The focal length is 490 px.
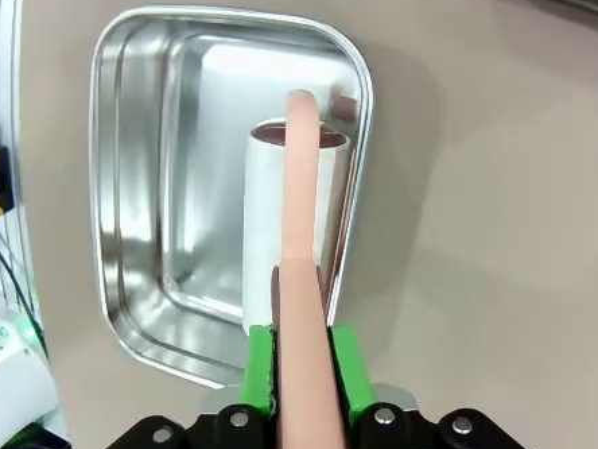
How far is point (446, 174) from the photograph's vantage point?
22.8cm

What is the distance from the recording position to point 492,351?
0.831 ft

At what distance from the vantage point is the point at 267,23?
0.177 meters

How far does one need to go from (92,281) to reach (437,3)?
0.281 meters

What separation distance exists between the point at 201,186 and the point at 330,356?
0.165 meters

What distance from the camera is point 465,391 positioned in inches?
10.51

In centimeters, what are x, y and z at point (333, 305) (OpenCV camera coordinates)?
(1.5, 3.5, 21.3)

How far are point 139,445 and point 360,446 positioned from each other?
48 mm

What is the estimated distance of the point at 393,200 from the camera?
24.1cm

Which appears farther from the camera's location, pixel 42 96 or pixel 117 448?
pixel 42 96

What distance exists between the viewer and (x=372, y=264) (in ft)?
0.843

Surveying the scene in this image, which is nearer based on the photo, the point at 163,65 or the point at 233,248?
the point at 163,65

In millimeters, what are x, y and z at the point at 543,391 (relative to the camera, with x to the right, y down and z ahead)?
(143, 98, 252)

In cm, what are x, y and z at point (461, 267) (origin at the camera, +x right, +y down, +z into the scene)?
(8.3, 2.2, 24.2)

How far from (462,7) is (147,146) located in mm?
174

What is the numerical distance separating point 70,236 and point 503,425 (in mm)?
313

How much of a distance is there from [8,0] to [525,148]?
0.531 metres

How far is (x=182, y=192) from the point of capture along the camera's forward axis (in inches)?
10.85

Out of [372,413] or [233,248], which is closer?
[372,413]

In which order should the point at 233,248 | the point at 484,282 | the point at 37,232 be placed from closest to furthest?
the point at 484,282, the point at 233,248, the point at 37,232

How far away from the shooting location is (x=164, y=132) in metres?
0.261

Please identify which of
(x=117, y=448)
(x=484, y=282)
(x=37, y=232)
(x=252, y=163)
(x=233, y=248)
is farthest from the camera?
(x=37, y=232)

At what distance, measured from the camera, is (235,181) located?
0.867 feet
